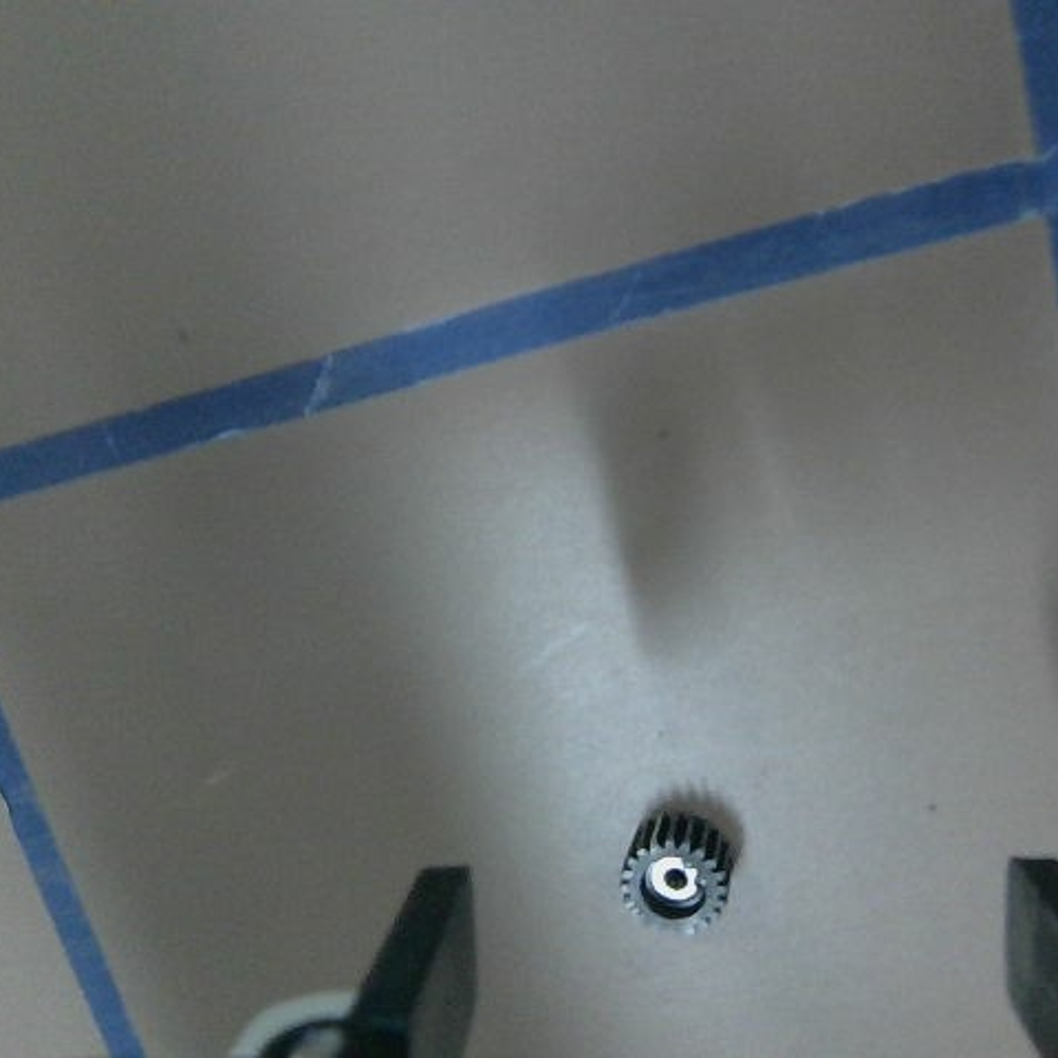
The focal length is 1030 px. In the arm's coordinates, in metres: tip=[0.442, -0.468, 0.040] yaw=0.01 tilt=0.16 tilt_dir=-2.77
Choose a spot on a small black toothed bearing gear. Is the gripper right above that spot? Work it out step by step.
Small black toothed bearing gear: pixel (677, 871)
Going straight down, the gripper lands at: (753, 780)
Error right in the image ≈ -0.015 m
Error up in the image ≈ -0.019 m
Image right, in the arm's axes = (cos(yaw), sin(yaw)) = (cos(0.01), sin(0.01)) = (1.000, 0.010)
Image up, in the arm's axes = (-sin(yaw), cos(yaw)) = (-0.010, 1.000)
Move = error right × image right + error up × image up = -0.015 × (1.000, 0.010) + (-0.019) × (-0.010, 1.000) = (-0.015, -0.019) m
New position = tip + move = (0.442, -0.468) + (-0.015, -0.019) = (0.427, -0.487) m
Distance to move = √((-0.015)² + (-0.019)²) = 0.024 m
Lined up (within 0.02 m)? 0.024 ≥ 0.02, so no
